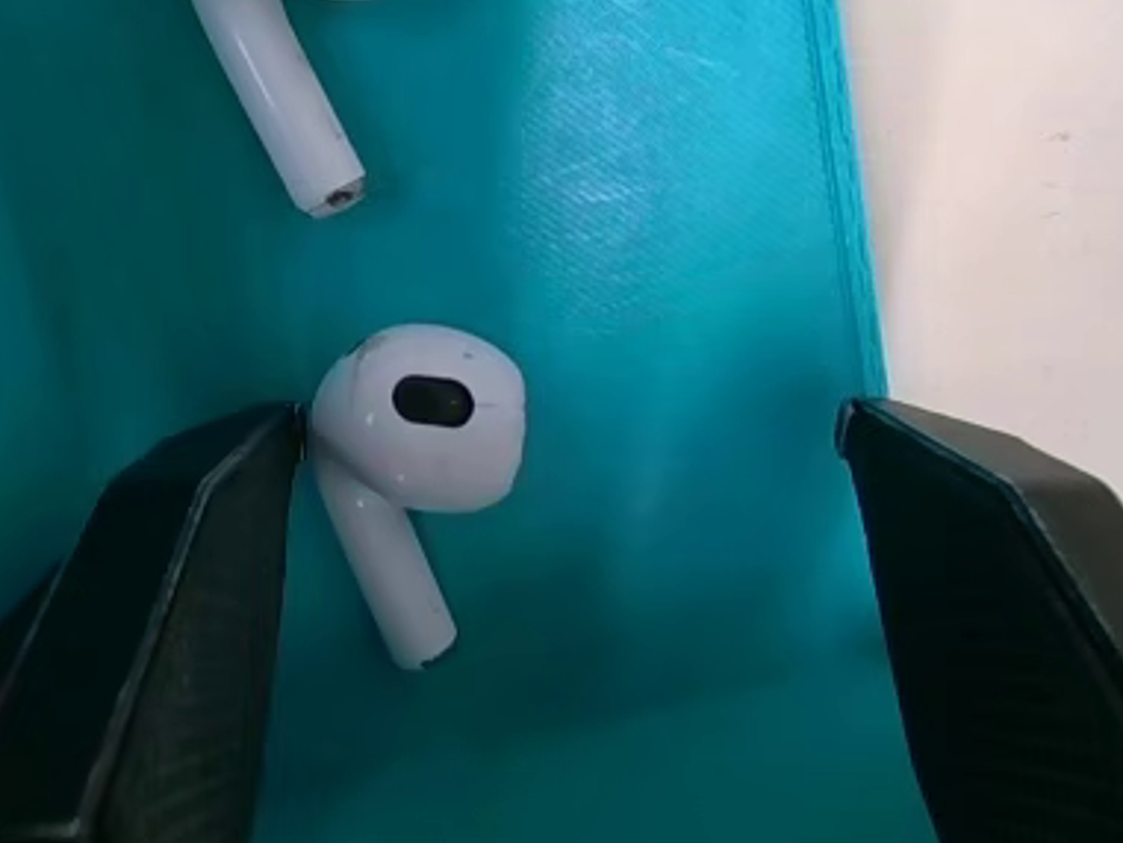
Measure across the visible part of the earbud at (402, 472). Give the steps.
Actual size ~ 2.4 cm
Endpoints: (360, 585), (455, 331)
Size in pixels = sqrt((455 - 360)**2 + (585 - 331)**2) = 271 px
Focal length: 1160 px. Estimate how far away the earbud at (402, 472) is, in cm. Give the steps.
Depth = focal length * actual size / size in pixels = 1160 * 2.4 / 271 = 10.3 cm
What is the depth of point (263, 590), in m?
0.082
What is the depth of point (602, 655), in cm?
11.2
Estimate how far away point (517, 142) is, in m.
0.101
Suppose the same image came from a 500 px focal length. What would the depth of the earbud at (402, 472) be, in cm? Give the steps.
Depth = focal length * actual size / size in pixels = 500 * 2.4 / 271 = 4.4 cm
